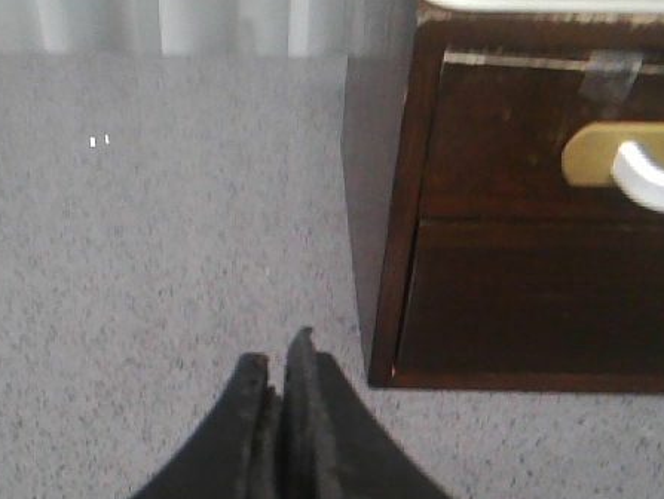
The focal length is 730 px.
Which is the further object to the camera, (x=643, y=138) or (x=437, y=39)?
(x=643, y=138)

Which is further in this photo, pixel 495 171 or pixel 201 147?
pixel 201 147

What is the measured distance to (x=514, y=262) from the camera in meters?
0.341

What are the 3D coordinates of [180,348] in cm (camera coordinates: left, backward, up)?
(8.6, -41.1, -5.6)

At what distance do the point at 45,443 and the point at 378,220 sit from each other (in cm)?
19.9

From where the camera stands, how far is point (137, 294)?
444 mm

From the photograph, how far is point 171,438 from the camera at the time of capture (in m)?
0.364

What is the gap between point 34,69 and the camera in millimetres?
688

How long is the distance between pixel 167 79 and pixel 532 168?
0.459 meters

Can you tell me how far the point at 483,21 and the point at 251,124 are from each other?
37.2cm

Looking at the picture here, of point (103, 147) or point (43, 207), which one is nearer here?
point (43, 207)

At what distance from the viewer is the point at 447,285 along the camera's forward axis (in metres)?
0.350

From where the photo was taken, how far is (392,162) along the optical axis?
12.47 inches

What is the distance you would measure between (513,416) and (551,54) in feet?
0.633

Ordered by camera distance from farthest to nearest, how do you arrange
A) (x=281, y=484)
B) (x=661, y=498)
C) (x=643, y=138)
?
(x=661, y=498) → (x=643, y=138) → (x=281, y=484)

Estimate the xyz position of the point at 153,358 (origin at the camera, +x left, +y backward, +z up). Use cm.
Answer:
(10.0, -40.4, -6.1)

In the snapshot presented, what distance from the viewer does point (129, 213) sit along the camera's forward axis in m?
0.511

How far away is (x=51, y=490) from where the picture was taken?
338 millimetres

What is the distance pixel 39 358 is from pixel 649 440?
326mm

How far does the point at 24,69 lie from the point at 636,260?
1.910 feet

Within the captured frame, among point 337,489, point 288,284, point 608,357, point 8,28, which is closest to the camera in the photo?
point 337,489

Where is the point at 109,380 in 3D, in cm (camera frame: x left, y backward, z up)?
(12.1, -39.1, -7.1)

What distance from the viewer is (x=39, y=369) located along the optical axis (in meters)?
0.394
